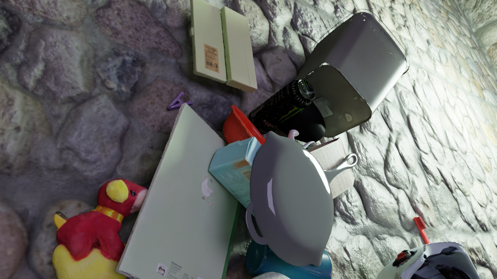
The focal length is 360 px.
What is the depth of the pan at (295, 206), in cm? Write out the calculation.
Opposite edges: (297, 131), (256, 243)
Physical size: about 19.5 cm
Size in pixels = sqrt((297 - 256)^2 + (243 - 131)^2) = 119 px
Distance from the camera = focal length * physical size / size in pixels = 360 * 19.5 / 119 = 59.0 cm
